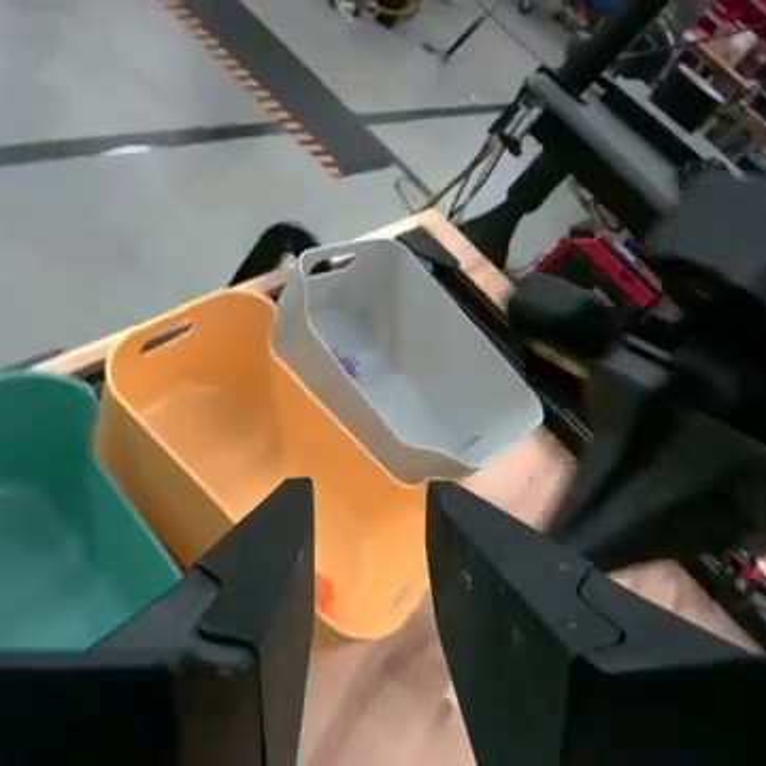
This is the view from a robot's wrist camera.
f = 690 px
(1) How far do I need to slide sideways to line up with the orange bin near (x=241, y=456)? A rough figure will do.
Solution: 6 cm to the left
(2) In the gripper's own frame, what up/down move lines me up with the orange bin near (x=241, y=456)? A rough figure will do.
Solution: 14 cm down
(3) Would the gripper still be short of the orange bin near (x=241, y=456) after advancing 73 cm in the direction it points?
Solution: no
